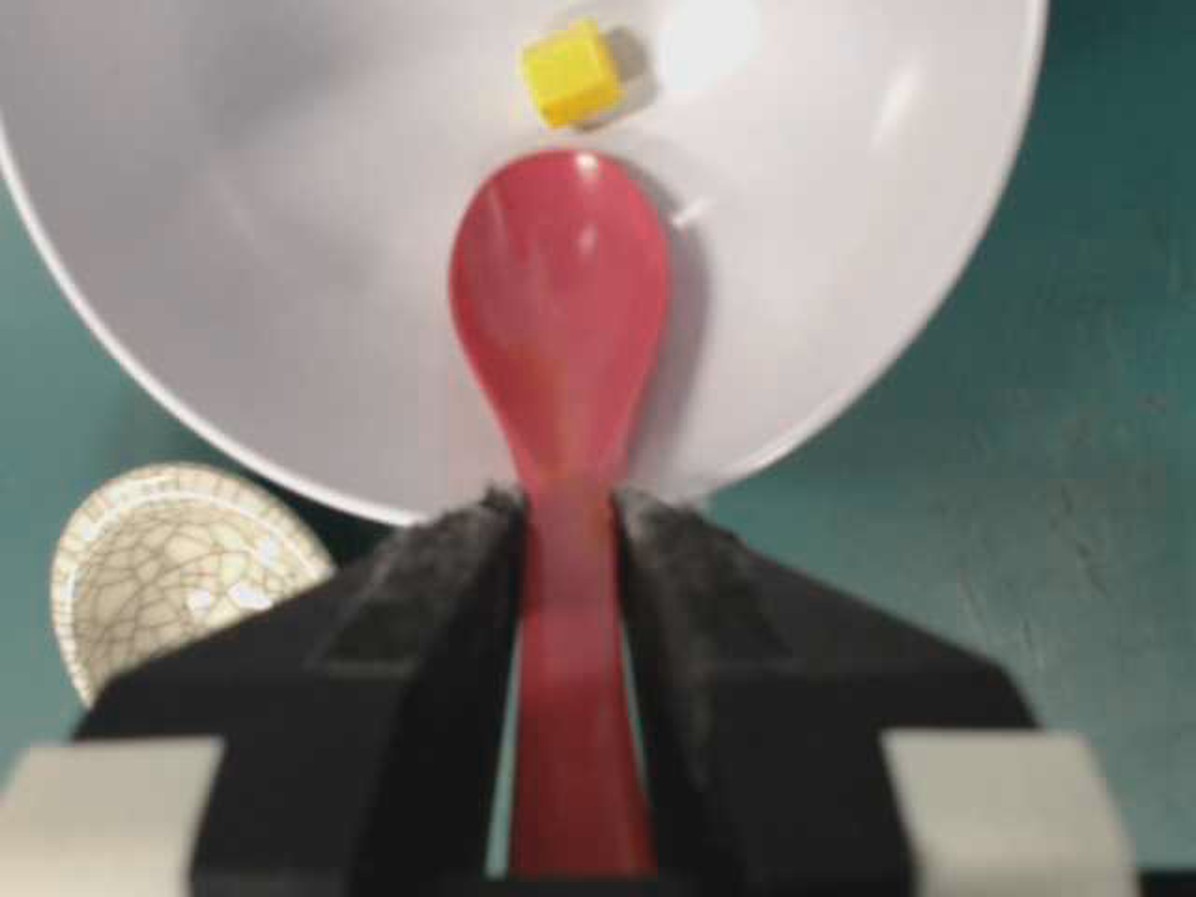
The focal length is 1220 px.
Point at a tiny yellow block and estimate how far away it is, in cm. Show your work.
Position in the image: (570, 73)
Opposite edges: (551, 35), (590, 114)
Apparent size = √((590 − 551)² + (114 − 35)²) = 88 px
Actual size ≈ 1.4 cm
Distance = focal length × actual size / apparent size = 1220 × 1.4 / 88 = 19.4 cm
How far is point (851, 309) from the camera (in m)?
0.181
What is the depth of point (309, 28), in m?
0.208
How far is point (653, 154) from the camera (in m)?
0.211
